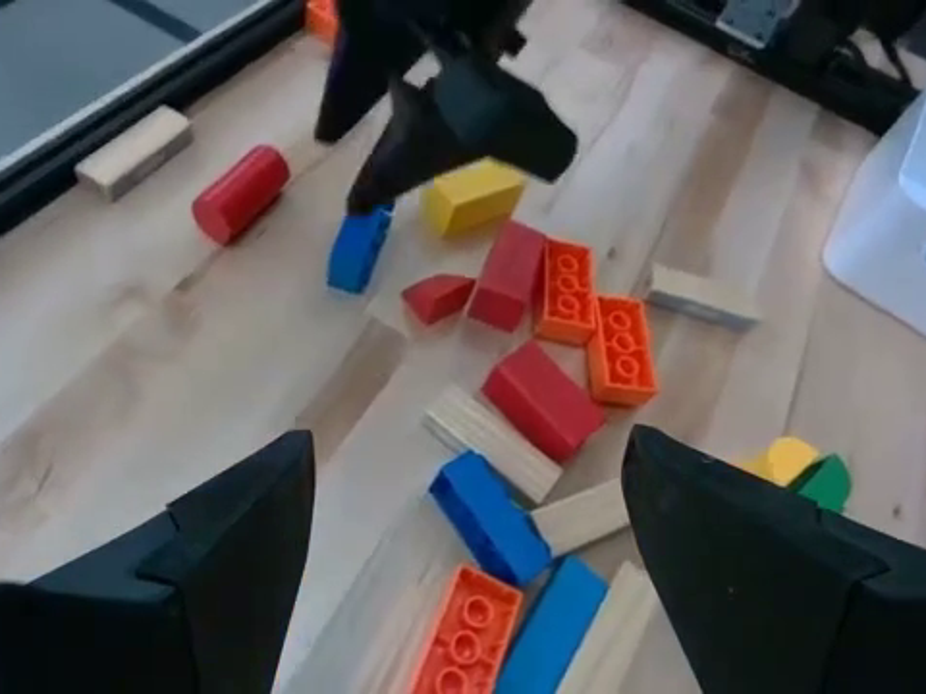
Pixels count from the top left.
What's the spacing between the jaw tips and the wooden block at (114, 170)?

34.7 centimetres in a straight line.

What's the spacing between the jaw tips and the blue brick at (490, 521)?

19.2 centimetres in a straight line.

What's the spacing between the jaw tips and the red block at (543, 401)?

23.0 centimetres in a straight line.

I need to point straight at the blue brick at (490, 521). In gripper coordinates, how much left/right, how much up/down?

Shift 2.7 centimetres right and 11.7 centimetres down.

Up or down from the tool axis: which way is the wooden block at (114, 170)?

It's up in the gripper's frame.

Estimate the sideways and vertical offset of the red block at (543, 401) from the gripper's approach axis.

It's 6.0 centimetres right and 8.2 centimetres down.

